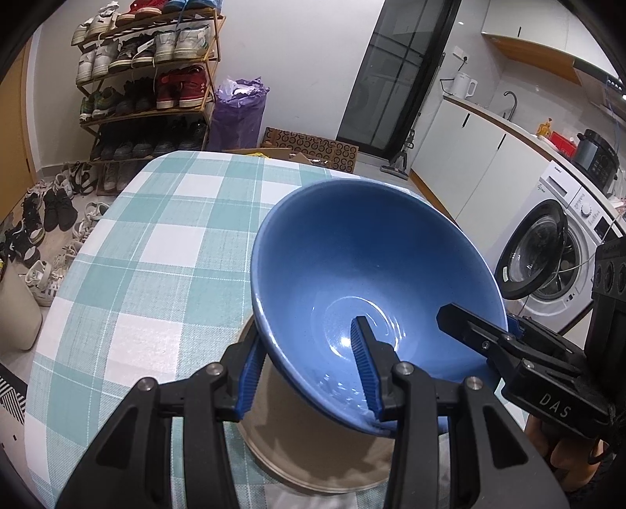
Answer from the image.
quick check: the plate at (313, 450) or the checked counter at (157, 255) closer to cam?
the plate
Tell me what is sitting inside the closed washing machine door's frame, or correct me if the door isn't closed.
The washing machine door is open.
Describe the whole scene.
Black gripper fingers with blue pads are at a tilted blue bowl above a pale plate on a table with a checked cloth. Behind the table are a rack full of shoes, more shoes on the floor and a purple bag. On the right is a kitchen area with white cabinets, a kettle, a faucet and a front-loading washing machine.
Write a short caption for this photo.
Robot grippers handling a blue bowl
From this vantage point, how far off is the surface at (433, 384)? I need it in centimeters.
7 centimeters
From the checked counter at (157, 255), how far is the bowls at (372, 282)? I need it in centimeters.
25 centimeters
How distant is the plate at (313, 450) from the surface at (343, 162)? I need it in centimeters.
125 centimeters
